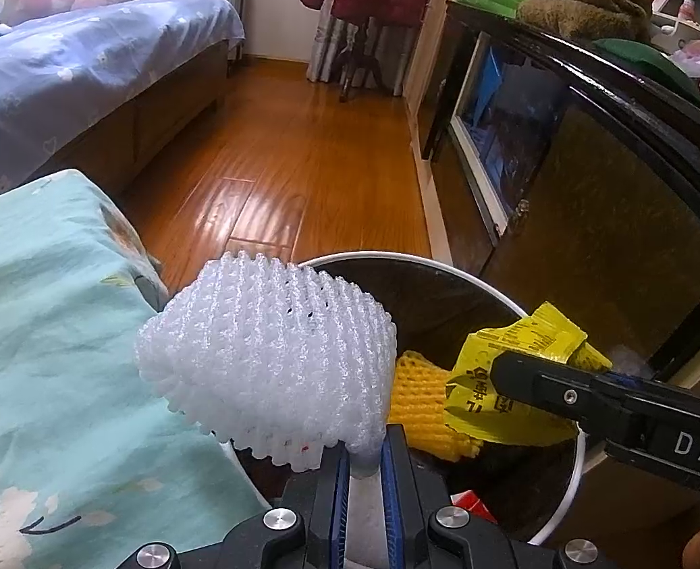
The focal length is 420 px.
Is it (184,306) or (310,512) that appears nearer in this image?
(310,512)

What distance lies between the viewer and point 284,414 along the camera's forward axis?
98 millimetres

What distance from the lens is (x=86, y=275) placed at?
7.41 inches

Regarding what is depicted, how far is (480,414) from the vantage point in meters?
0.161

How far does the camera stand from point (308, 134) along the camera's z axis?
153.3cm

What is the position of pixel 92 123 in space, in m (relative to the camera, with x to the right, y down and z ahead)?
(-0.533, -0.351, 0.706)

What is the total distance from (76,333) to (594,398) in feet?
0.694

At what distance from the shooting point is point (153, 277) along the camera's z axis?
0.251m

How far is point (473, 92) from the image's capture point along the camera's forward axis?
36.97 inches

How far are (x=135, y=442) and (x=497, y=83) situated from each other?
0.905 meters

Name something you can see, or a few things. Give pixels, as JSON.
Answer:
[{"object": "white foam net", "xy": [271, 370]}, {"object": "dark glass-fronted cabinet", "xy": [614, 228]}]

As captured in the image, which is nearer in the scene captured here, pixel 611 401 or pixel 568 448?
pixel 611 401

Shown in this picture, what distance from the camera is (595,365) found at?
0.160 meters

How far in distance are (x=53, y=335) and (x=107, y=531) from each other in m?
0.099

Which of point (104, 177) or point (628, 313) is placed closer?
point (628, 313)

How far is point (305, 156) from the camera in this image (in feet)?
4.566

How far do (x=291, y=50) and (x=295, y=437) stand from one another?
8.360 feet

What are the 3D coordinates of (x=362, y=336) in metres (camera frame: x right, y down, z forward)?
(0.004, 0.016, 0.126)
